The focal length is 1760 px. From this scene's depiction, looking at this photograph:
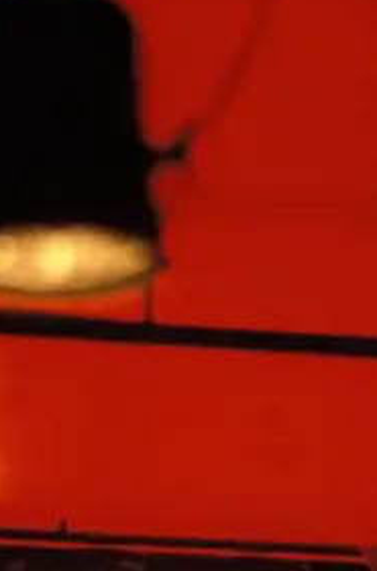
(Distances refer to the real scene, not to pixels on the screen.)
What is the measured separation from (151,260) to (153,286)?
1.62 meters

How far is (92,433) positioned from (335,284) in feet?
4.83

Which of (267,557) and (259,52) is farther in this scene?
(267,557)

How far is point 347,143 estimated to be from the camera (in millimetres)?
3029

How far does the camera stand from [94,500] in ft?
19.4

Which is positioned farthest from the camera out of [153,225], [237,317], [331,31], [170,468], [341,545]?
[341,545]

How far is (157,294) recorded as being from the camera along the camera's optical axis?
12.4ft

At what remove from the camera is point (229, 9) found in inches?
103

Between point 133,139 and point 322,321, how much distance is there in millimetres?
1934

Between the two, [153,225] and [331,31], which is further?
[331,31]

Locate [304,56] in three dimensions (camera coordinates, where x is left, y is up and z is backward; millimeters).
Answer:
(-180, 354, -2761)

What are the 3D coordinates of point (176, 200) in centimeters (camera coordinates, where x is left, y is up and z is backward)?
(2, 15, -324)

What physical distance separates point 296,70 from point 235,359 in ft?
4.87

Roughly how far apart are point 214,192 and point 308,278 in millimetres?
495

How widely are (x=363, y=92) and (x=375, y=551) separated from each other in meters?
3.83

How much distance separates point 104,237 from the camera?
6.61 feet

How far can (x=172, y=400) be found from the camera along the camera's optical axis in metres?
4.58

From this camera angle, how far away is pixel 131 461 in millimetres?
5293

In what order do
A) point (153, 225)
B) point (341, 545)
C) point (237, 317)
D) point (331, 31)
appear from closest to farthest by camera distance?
point (153, 225)
point (331, 31)
point (237, 317)
point (341, 545)

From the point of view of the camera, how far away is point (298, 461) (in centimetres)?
525

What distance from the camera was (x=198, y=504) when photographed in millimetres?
5916

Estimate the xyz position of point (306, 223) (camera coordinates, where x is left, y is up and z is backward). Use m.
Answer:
(-0.22, 0.12, -3.33)

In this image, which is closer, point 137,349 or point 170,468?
point 137,349
